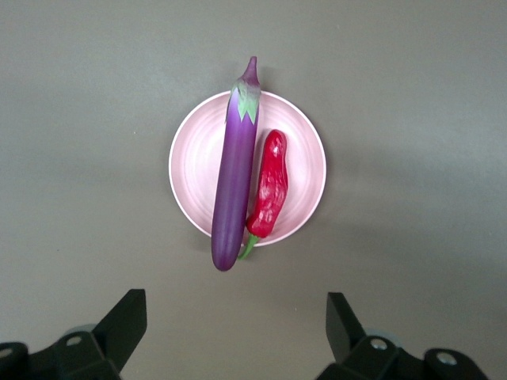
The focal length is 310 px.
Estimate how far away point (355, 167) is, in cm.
39.6
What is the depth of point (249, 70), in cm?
33.6
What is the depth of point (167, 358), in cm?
48.8
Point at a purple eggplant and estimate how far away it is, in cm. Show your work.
Pixel: (234, 174)
Opposite edges: (222, 270), (249, 60)
Size in pixels = sqrt((249 - 222)**2 + (270 - 60)**2) = 212 px
Real size ~ 24.8 cm
Distance = focal length * real size / size in pixels = 310 * 24.8 / 212 = 36.3 cm
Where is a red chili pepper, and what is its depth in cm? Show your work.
Pixel: (273, 181)
Opposite edges: (259, 237), (283, 133)
Size in pixels = sqrt((283 - 259)**2 + (237 - 133)**2) = 107 px
Real size ~ 13.2 cm
Distance = focal length * real size / size in pixels = 310 * 13.2 / 107 = 38.2 cm
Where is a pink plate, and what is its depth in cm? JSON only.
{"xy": [196, 148], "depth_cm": 40.1}
